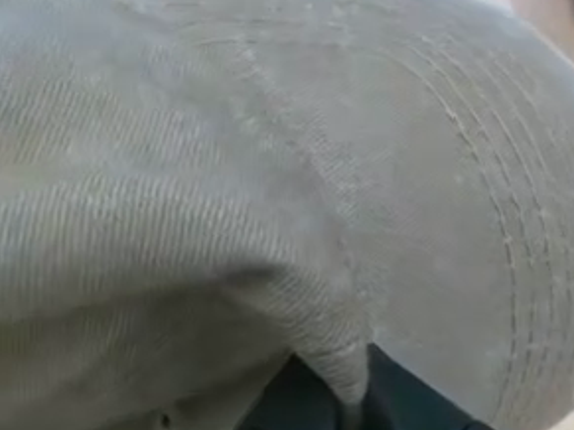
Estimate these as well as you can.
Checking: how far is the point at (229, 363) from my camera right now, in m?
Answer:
Roughly 0.10 m from the viewpoint.
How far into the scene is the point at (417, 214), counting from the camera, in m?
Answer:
Maybe 0.12 m.
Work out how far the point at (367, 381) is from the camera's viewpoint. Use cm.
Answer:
It's about 9 cm away.
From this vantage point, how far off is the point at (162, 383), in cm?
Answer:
Close to 11 cm.
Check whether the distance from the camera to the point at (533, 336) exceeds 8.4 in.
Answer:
no
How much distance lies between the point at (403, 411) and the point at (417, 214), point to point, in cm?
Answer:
~5 cm
